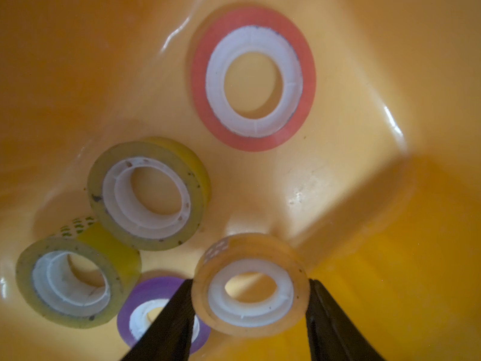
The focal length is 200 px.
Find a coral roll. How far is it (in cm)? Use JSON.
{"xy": [253, 78], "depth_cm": 9.3}
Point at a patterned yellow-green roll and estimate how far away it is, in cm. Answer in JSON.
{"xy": [79, 281], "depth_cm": 11.1}
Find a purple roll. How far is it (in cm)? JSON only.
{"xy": [144, 300], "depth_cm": 11.1}
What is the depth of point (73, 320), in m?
0.10
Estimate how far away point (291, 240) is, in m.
0.12
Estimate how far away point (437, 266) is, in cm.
9.1
